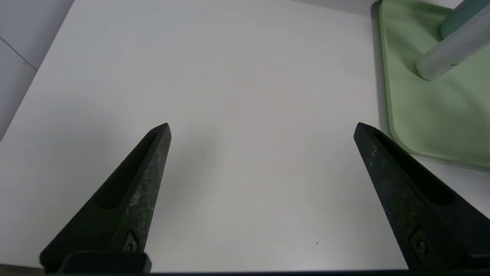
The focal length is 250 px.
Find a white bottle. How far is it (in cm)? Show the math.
Position in the image: (468, 39)
Edges: (450, 34), (467, 56)
Span in the image = √((467 − 450)² + (56 − 34)²) = 28 px
Actual span ≈ 3.4 cm
Distance = focal length × actual span ÷ span in the image = 250 × 3.4 ÷ 28 = 30.4 cm
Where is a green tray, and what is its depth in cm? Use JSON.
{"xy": [439, 107], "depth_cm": 34.2}
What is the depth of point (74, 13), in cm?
31.4
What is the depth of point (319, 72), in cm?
33.6
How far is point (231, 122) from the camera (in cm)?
29.1
